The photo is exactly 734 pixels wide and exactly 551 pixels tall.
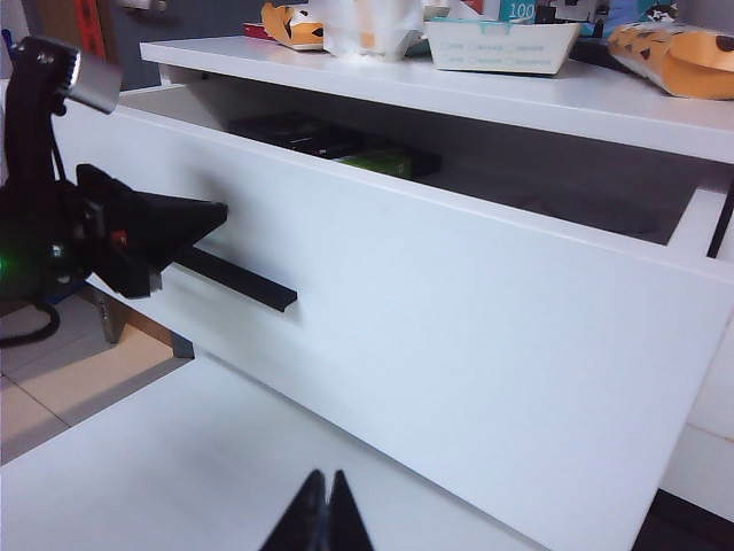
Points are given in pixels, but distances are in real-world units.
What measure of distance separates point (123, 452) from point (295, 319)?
251 mm

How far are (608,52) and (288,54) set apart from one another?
0.318 metres

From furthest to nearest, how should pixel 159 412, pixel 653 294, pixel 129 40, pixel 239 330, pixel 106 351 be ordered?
pixel 106 351
pixel 129 40
pixel 159 412
pixel 239 330
pixel 653 294

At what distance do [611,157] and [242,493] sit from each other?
1.498ft

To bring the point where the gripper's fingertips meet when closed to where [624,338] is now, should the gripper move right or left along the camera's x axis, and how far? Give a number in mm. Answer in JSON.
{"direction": "right", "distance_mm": 123}

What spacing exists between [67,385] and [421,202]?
1.711 m

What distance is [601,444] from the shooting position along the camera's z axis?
0.884 ft

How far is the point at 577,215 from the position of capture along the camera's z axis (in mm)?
516

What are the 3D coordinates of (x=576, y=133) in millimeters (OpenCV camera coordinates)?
(134, -93, 347)

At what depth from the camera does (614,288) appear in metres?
0.232

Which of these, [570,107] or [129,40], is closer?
[570,107]

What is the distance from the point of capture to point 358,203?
298mm

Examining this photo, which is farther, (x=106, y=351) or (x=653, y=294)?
(x=106, y=351)

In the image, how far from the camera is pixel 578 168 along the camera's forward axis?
51.6 centimetres

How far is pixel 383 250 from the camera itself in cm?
30.1

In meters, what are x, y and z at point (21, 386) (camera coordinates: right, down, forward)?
(-1.089, 0.347, 1.616)

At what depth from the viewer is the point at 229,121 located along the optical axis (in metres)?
0.643

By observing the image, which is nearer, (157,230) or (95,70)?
(95,70)

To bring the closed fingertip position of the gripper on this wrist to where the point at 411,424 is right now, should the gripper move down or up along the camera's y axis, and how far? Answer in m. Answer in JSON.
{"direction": "down", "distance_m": 0.064}

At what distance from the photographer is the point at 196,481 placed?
46.9 cm

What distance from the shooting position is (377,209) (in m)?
0.291

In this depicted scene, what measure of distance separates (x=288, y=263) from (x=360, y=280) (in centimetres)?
6.3

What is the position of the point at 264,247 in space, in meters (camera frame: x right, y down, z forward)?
(-0.076, -0.019, 0.365)

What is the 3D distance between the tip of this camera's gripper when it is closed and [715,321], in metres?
0.191

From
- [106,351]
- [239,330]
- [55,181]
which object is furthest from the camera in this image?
[106,351]

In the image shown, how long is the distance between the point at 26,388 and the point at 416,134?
1589mm

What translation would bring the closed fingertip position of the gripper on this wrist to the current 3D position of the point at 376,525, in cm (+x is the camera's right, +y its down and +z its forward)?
(1.2, 17.3, 34.3)
